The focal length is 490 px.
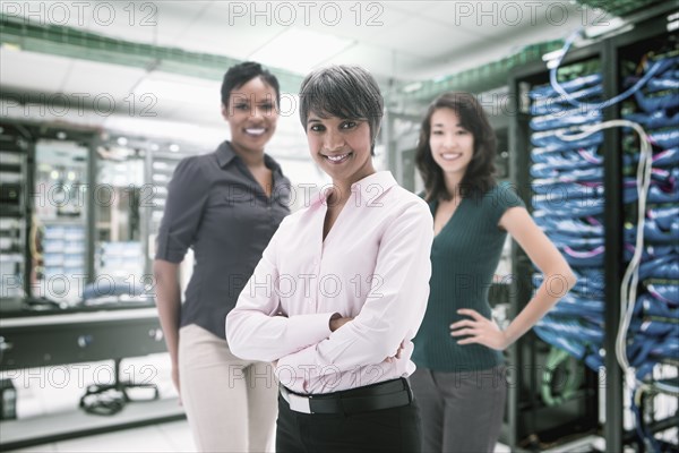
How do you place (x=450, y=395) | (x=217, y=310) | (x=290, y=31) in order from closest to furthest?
(x=217, y=310) → (x=450, y=395) → (x=290, y=31)

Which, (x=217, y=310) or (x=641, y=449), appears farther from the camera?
(x=641, y=449)

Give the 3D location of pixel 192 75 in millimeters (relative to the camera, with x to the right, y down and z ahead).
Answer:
(-735, -758, 2467)

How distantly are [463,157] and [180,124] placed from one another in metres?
5.53

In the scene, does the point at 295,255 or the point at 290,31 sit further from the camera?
the point at 290,31

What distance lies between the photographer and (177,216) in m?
1.12

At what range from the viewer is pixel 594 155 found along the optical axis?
237 cm

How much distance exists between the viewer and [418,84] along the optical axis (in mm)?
2789

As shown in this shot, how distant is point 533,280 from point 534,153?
2.10 ft

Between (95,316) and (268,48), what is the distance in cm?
229

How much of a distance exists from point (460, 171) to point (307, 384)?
0.68 m

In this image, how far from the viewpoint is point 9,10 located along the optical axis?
3057mm

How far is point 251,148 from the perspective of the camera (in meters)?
1.02

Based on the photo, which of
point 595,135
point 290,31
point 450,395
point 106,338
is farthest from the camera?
point 106,338

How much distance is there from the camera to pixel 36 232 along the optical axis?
223 inches

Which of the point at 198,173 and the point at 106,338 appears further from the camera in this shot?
the point at 106,338

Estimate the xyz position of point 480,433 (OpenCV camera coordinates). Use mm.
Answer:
(372, 545, 1298)

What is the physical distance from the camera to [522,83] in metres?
2.63

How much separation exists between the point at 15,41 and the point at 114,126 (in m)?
4.35

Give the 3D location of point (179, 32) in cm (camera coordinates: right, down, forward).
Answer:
(-120, -145, 368)

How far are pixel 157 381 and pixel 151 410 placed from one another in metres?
0.90

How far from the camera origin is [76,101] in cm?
596

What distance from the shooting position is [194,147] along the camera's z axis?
6.14 m
